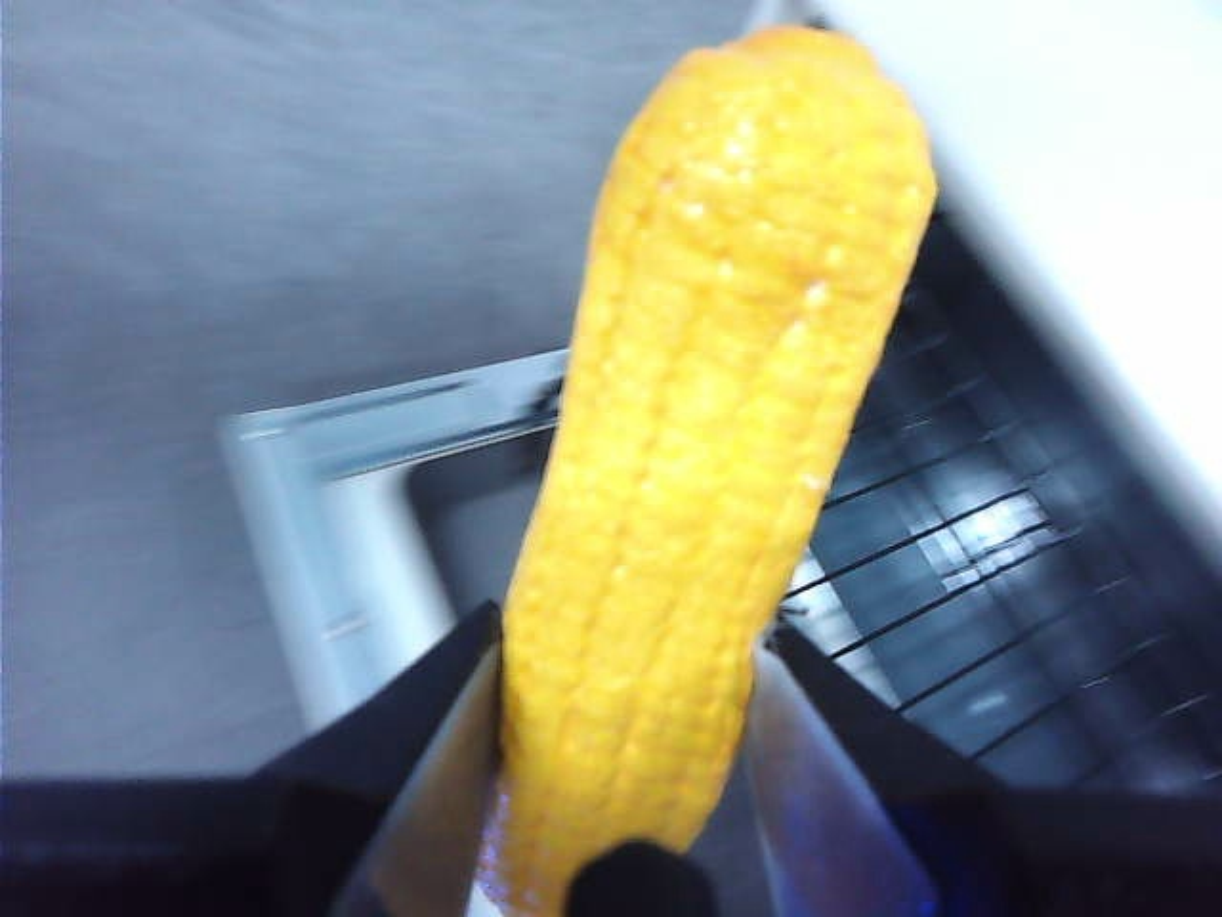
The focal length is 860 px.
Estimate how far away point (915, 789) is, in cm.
8.0
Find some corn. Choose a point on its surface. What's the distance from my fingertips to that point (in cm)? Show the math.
Where the fingertips would meet: pixel (625, 621), depth ≈ 13.4 cm
Corn: pixel (766, 201), depth ≈ 9.0 cm
Ahead = object depth - fingertip depth = 9.0 - 13.4 = -4.4 cm
Right of the fingertips ≈ 1.5 cm
Down from the fingertips ≈ -5.2 cm
Total distance = sqrt(ahead^2 + right^2 + down^2) = sqrt((-4.4)^2 + 1.5^2 + (-5.2)^2) = 7.0 cm
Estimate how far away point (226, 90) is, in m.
0.437
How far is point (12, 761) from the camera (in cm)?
26.0
